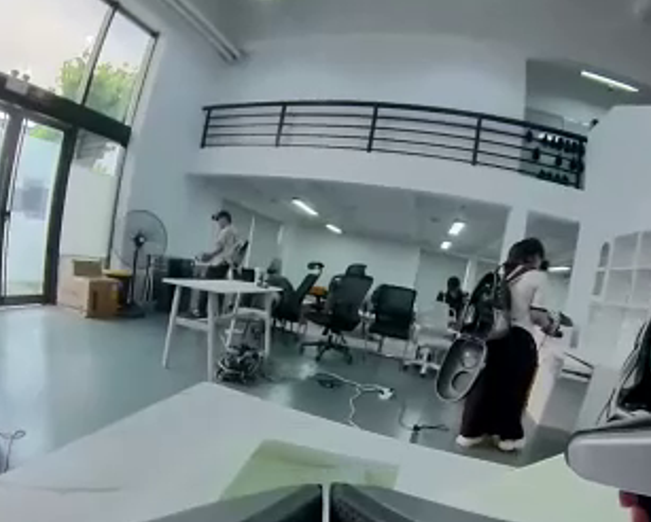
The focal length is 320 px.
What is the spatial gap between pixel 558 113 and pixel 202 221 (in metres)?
7.88

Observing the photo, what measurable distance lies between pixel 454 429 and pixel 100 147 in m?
6.11

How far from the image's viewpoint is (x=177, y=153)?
575.1 centimetres

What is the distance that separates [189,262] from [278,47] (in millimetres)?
4557

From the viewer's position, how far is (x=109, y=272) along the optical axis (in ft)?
14.62

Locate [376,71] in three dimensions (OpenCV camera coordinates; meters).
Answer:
(0.880, -3.398, 5.511)

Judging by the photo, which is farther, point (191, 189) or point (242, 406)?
point (191, 189)

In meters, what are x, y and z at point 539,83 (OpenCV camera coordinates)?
(4.359, -3.873, 5.841)

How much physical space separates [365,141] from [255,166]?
197.0 centimetres

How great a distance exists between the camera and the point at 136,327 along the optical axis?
3.77 metres

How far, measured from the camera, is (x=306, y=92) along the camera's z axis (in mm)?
5804

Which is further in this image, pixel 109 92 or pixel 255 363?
pixel 109 92

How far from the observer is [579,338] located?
318.4 centimetres

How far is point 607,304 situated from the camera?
264.9 centimetres

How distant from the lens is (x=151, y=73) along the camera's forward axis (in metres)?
4.95

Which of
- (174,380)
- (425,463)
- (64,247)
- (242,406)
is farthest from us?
(64,247)

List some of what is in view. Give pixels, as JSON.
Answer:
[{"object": "box", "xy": [283, 472]}]

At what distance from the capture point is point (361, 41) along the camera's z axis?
565.7cm
